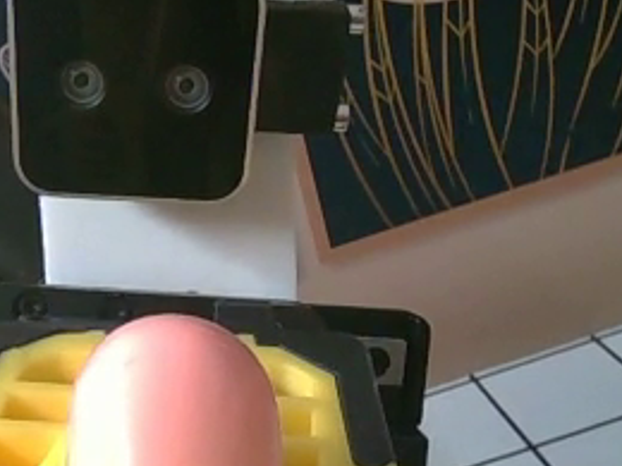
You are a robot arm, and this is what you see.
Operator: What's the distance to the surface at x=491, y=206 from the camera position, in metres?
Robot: The depth is 0.823 metres.
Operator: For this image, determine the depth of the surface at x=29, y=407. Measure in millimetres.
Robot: The depth is 130 millimetres.
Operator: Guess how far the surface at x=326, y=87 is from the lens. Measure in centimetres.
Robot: Close to 17.6 centimetres.
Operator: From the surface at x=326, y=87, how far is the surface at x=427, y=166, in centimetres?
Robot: Somewhere around 62.8 centimetres.
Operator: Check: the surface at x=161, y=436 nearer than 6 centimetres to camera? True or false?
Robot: False.
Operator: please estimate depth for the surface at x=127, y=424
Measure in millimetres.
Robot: About 87 millimetres.
